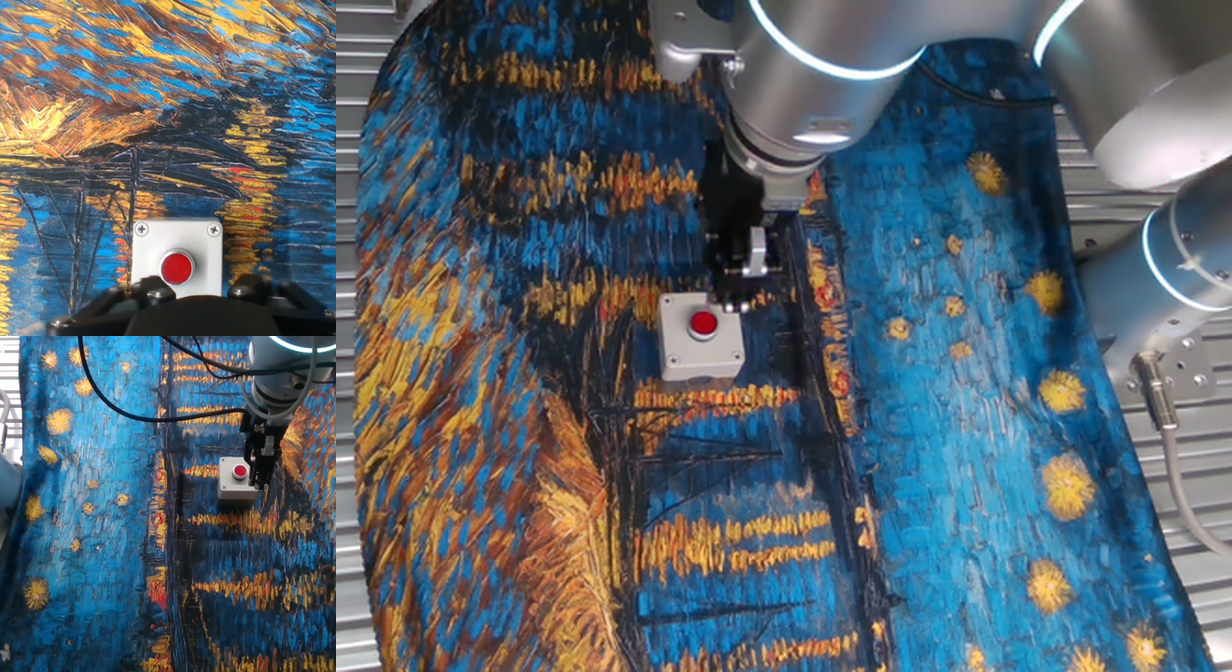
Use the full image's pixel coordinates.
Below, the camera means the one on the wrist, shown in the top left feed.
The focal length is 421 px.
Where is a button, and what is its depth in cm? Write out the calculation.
Pixel: (178, 267)
Edge pixels: (160, 268), (192, 268)
Apparent size = 192 - 160 = 32 px
Real size ≈ 2.3 cm
Depth = focal length · real size / apparent size = 421 · 2.3 / 32 = 30.3 cm
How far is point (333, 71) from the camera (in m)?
0.410
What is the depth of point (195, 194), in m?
0.400
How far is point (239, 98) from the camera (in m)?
0.406
